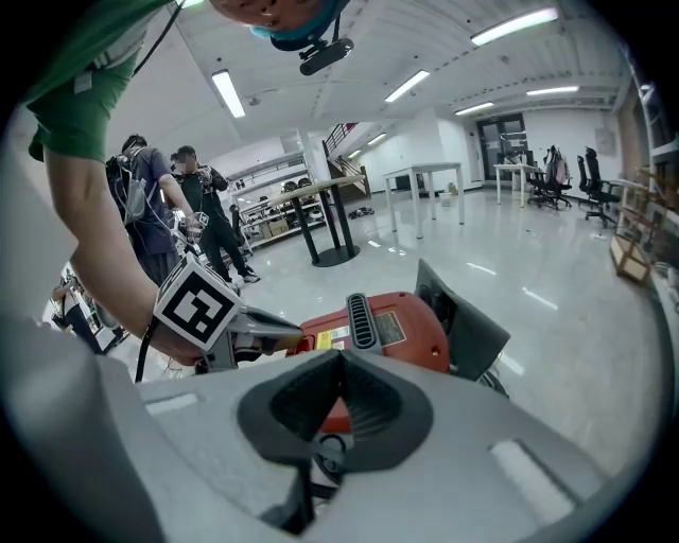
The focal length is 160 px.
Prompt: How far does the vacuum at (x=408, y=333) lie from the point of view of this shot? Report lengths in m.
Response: 0.19 m

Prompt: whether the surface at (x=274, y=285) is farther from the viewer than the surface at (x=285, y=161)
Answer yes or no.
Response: no

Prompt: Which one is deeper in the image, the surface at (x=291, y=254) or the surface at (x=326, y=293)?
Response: the surface at (x=291, y=254)

